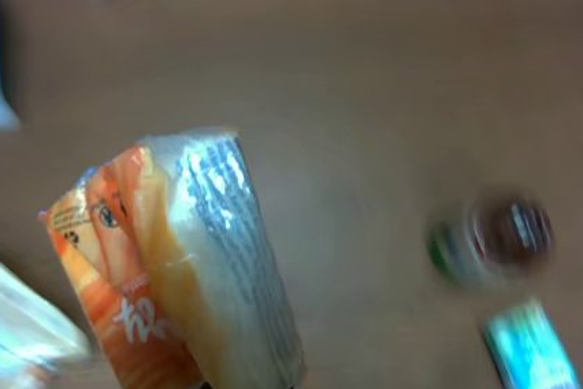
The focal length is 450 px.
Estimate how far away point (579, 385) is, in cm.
39.8
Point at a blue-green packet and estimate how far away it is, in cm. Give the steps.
Position in the image: (541, 381)
Opposite edges: (501, 374), (563, 348)
Size in pixels = √((563 − 501)² + (374 − 348)²) = 67 px
Real size ≈ 5.4 cm
Distance from the camera = focal length × real size / size in pixels = 450 × 5.4 / 67 = 36.3 cm
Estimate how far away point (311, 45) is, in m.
0.432
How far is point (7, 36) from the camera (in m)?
0.423
